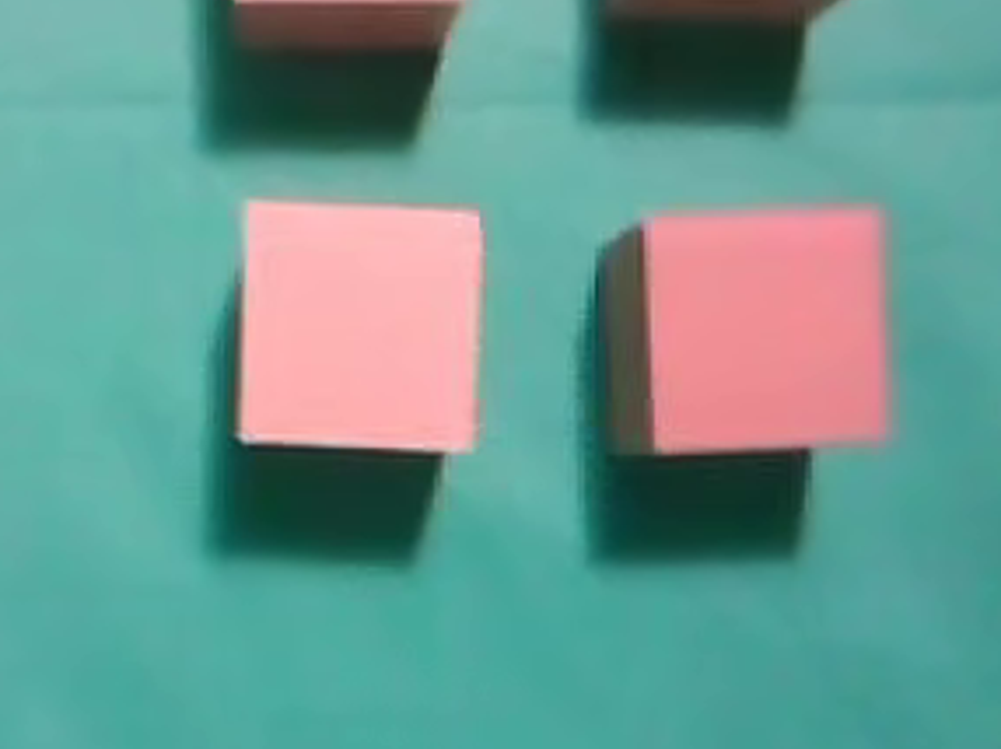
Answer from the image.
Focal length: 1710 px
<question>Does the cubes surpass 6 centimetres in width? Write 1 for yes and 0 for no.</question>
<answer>0</answer>
